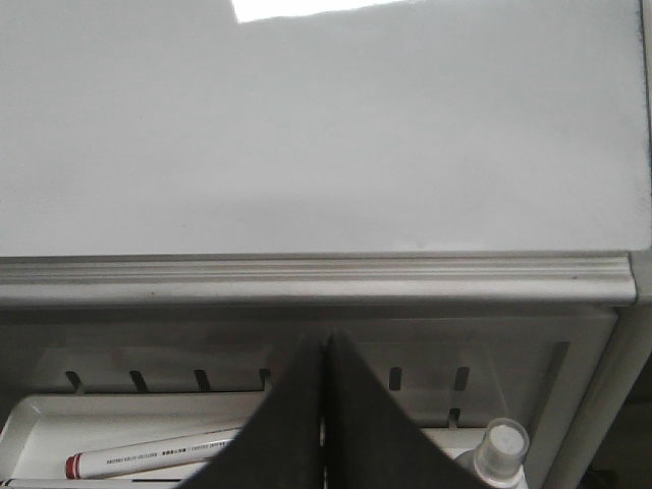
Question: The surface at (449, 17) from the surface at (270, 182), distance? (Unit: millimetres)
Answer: 100 millimetres

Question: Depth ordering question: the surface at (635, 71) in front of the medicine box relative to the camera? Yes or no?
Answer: The camera can't see the medicine box from here.

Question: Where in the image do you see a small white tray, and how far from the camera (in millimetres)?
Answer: (143, 416), 324 millimetres

